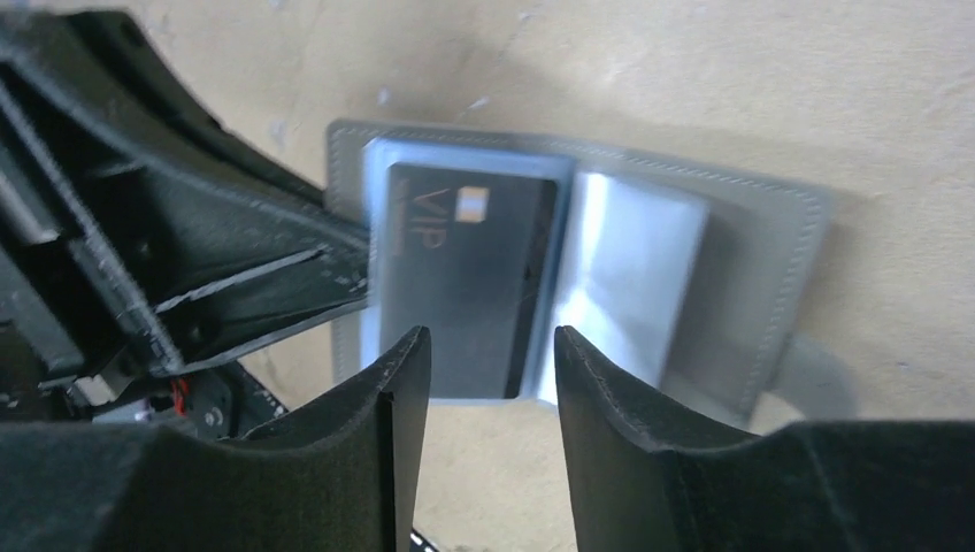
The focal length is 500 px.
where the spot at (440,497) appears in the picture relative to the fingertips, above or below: below
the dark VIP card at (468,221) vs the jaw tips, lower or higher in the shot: higher
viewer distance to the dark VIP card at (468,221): 15.8 cm
